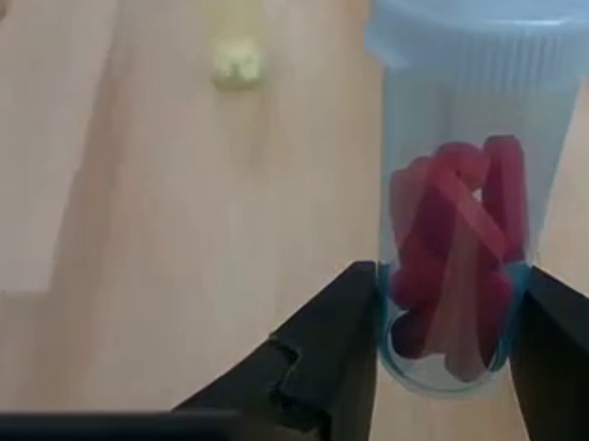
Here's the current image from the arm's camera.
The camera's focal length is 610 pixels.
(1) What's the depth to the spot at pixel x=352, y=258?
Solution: 20.6 cm
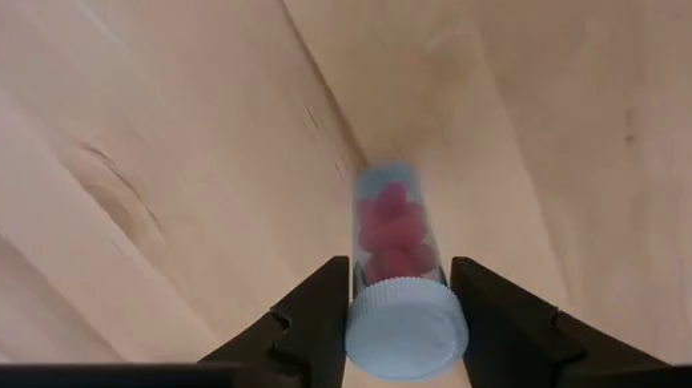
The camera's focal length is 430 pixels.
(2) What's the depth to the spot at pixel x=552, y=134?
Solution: 13.9 cm
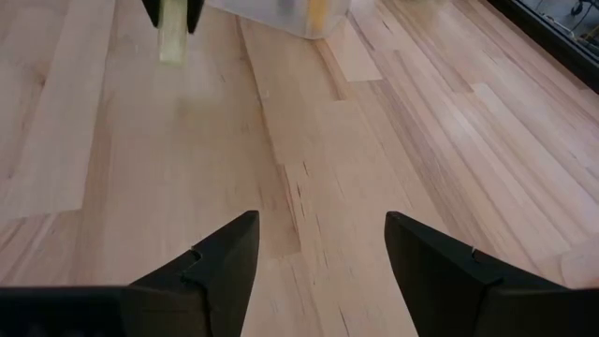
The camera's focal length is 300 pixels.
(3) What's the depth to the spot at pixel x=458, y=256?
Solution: 7.1 cm
